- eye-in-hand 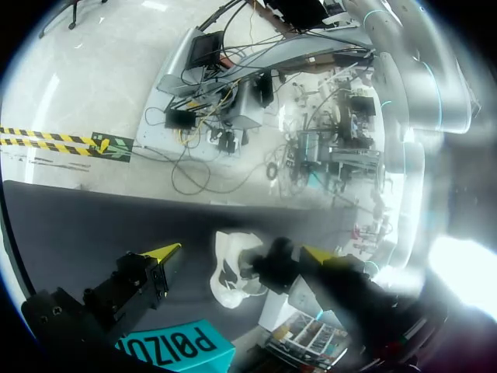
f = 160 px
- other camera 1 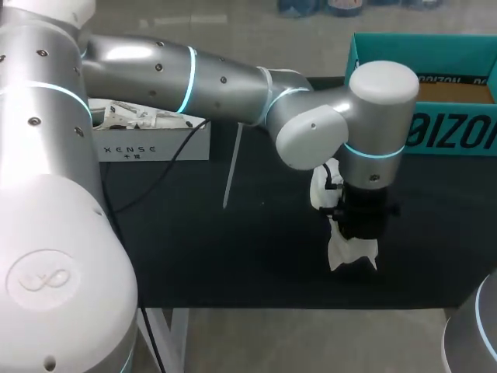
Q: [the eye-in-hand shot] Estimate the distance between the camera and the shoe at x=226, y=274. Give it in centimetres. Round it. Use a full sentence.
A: From the lens, the shoe at x=226, y=274 is about 40 centimeters away.
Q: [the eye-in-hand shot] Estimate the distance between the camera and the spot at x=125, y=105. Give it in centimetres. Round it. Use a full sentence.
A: The spot at x=125, y=105 lies at roughly 73 centimeters from the camera.
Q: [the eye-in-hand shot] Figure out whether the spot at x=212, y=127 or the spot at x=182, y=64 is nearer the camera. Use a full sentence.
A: Checking the spot at x=182, y=64 against the spot at x=212, y=127, the one with less depth is the spot at x=182, y=64.
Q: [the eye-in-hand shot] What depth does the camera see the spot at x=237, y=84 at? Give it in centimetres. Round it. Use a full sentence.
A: From the lens, the spot at x=237, y=84 is about 98 centimeters away.
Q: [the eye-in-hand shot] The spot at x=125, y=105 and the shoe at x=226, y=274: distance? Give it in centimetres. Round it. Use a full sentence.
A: The spot at x=125, y=105 and the shoe at x=226, y=274 sit about 107 centimeters from each other.
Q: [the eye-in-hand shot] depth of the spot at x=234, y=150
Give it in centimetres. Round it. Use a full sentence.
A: The spot at x=234, y=150 has a depth from the camera of 120 centimeters.
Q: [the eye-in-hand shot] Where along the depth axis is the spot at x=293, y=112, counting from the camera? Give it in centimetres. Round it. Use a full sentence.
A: Measured from the camera, the spot at x=293, y=112 is 205 centimeters away.
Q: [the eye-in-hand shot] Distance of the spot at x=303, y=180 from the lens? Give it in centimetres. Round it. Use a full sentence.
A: In camera coordinates, the spot at x=303, y=180 has a depth of 224 centimeters.
